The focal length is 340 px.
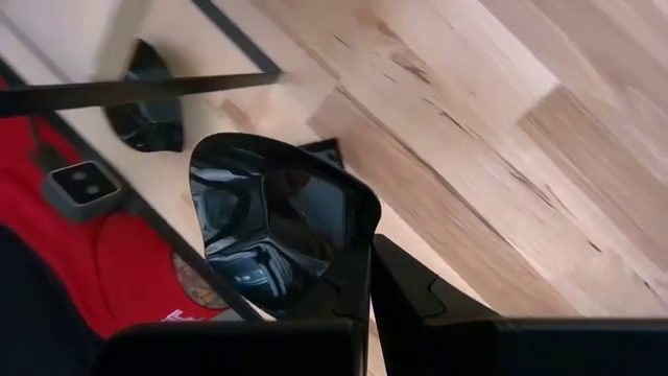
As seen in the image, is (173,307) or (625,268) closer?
(625,268)

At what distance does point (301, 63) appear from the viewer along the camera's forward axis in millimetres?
240

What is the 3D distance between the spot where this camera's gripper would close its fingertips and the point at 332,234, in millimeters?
13

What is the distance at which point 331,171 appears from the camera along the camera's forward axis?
11.3 centimetres

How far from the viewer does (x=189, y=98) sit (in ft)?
0.92

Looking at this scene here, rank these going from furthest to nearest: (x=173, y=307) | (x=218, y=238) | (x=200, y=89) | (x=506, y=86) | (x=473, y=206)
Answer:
(x=173, y=307) → (x=473, y=206) → (x=506, y=86) → (x=200, y=89) → (x=218, y=238)

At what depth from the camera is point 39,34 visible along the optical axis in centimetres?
31.4

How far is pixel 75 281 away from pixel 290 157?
64.9 centimetres

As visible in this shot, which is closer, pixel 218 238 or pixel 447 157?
pixel 218 238

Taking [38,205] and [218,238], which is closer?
[218,238]

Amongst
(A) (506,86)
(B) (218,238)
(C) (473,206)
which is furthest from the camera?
(C) (473,206)

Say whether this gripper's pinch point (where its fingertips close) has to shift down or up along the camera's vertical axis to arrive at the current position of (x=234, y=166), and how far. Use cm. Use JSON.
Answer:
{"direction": "up", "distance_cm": 2.7}

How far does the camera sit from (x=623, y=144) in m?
0.19

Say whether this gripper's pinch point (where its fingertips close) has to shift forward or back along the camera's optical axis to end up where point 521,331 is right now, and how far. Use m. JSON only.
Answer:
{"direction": "back", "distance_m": 0.075}

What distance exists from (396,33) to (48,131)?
360 mm

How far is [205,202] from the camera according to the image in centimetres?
13.0

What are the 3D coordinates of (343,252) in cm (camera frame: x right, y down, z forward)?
(0.2, 1.6, 8.8)

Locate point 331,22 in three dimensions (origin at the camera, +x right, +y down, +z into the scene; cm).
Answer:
(-0.4, -11.2, 22.4)

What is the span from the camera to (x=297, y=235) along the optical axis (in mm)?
119

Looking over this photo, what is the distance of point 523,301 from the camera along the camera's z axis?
0.786 ft

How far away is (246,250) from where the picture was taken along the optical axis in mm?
128

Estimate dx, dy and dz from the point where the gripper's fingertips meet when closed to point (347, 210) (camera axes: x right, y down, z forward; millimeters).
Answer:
(-7, -12, 2)

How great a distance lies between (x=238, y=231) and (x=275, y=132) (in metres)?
0.15

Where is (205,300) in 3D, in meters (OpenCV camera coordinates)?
(-0.213, 0.179, 0.542)

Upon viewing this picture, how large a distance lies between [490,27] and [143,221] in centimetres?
35.0

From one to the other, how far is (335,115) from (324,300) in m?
0.19

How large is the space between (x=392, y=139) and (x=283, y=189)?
135mm
